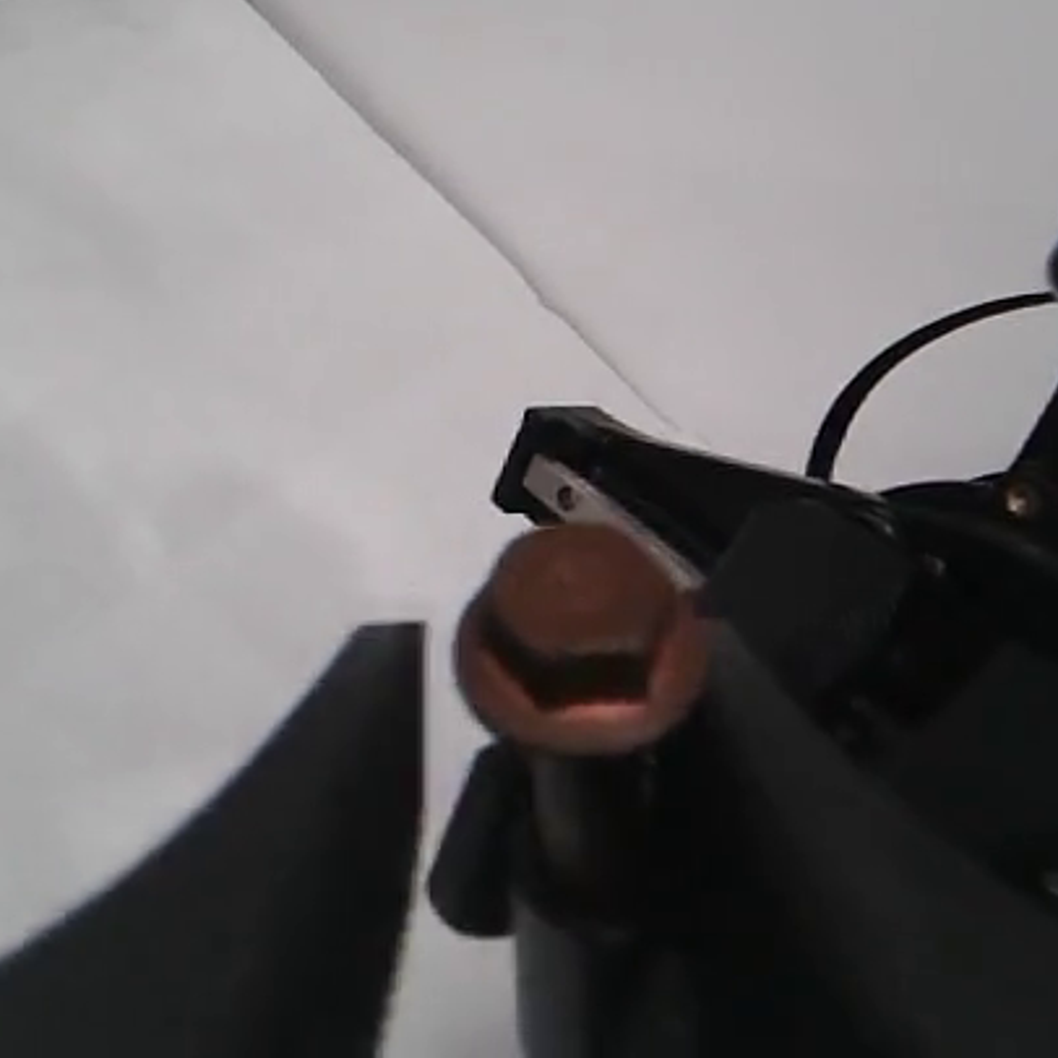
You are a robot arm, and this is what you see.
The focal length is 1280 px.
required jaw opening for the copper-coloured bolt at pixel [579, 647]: 0.017 m
